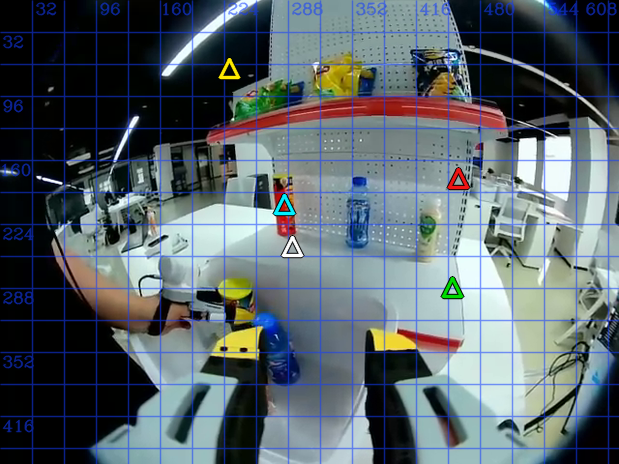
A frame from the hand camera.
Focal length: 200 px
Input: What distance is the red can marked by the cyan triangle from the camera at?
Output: 26.4 inches.
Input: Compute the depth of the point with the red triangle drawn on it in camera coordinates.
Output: 18.2 inches.
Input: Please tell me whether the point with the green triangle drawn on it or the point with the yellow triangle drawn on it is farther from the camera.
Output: The point with the yellow triangle drawn on it.
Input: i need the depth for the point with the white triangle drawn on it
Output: 25.1 inches.
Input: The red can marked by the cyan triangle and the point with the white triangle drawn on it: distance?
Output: 5.6 inches.
